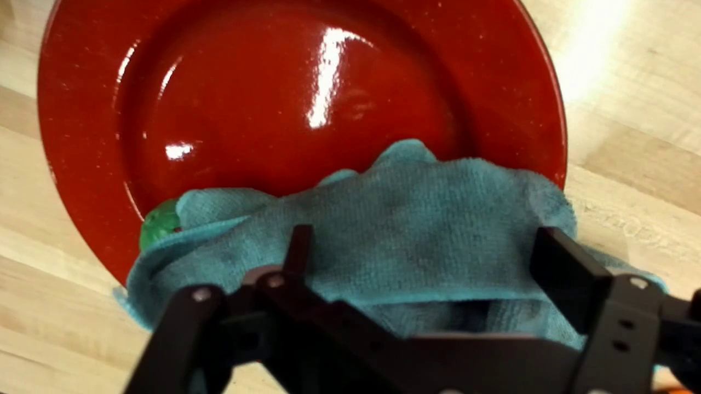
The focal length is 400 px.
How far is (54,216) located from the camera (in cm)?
26.4

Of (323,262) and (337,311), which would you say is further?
(323,262)

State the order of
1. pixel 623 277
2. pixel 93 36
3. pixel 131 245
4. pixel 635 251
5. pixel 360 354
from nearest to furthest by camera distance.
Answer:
pixel 360 354
pixel 623 277
pixel 93 36
pixel 635 251
pixel 131 245

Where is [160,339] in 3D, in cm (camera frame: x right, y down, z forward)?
(-4.2, 3.2, 8.9)

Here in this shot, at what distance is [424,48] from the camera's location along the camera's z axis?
175mm

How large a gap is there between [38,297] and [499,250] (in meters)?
0.331

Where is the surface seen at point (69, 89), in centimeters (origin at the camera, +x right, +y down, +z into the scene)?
(-13.7, -5.3, 19.6)

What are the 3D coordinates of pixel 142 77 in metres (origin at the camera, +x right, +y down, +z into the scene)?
(-0.104, -0.060, 0.200)

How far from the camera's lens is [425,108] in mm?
194

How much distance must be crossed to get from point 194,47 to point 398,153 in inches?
4.41

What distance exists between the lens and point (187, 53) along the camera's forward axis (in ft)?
0.646

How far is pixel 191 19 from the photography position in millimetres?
185

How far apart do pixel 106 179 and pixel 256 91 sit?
9.9 centimetres

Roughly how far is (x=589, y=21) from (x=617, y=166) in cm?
7.1

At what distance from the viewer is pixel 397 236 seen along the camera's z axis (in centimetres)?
16.0

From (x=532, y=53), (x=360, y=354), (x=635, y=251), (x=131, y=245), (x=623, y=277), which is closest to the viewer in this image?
(x=360, y=354)

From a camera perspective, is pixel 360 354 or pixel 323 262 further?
pixel 323 262

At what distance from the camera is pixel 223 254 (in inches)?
7.29

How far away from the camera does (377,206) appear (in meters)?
0.172

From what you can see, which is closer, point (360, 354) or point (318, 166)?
point (360, 354)

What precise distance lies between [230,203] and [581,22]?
0.593ft

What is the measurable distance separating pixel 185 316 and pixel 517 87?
15.0cm

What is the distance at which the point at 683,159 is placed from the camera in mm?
191
